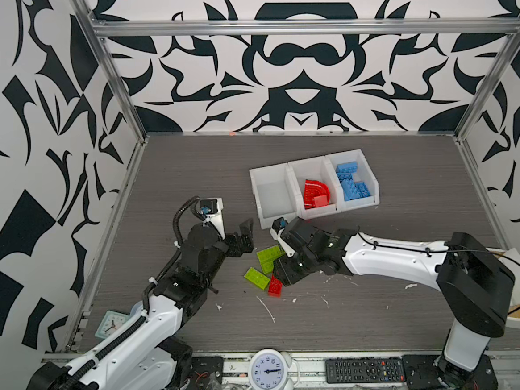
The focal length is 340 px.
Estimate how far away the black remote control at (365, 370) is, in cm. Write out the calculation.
Opposite edges: (325, 370), (405, 370)
True span ≈ 18.0 cm
Span in pixels = 405 - 325 = 80 px
Depth = focal length · true span / span in pixels = 340 · 18.0 / 80 = 76.5 cm
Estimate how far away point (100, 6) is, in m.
0.925
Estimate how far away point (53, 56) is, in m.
0.834
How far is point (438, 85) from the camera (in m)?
1.152
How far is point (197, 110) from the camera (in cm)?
120.4
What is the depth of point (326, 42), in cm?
101.7
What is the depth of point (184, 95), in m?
1.149
